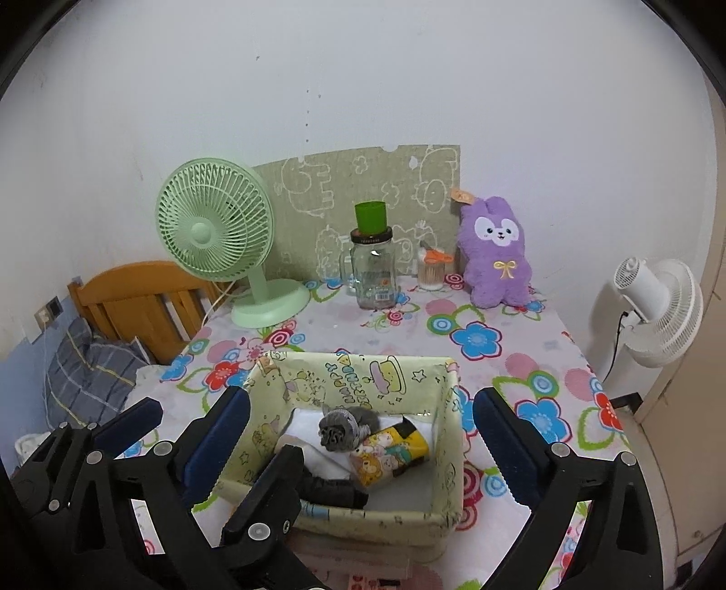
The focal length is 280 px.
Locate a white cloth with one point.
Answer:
(309, 425)

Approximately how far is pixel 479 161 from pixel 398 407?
48.6 cm

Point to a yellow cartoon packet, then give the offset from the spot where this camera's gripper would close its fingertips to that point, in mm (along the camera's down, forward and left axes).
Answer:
(395, 454), offset (95, 102, -30)

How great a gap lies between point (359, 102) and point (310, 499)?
0.608m

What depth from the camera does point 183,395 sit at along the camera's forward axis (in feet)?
1.197

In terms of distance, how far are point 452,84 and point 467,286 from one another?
41.9 cm

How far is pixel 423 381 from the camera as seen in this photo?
0.259 m

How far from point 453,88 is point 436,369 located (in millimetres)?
515

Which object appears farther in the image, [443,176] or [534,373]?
[443,176]

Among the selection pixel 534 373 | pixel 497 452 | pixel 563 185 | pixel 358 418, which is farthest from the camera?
pixel 563 185

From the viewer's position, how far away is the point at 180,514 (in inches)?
1.67

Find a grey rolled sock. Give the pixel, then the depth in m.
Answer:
(345, 427), 0.237 m

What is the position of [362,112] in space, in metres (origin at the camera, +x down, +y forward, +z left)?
(-0.383, 0.441, -0.003)

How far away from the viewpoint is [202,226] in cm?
35.0

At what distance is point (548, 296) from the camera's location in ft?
1.983

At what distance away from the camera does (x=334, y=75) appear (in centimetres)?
39.8

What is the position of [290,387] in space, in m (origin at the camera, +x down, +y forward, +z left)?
(0.086, 0.300, 0.079)

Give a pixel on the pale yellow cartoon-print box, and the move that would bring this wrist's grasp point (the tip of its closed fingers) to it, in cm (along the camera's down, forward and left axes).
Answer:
(363, 377), offset (2.9, 14.1, -0.2)

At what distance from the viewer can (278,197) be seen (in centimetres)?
55.3

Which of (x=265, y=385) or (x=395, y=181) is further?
(x=395, y=181)

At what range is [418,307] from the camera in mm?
503
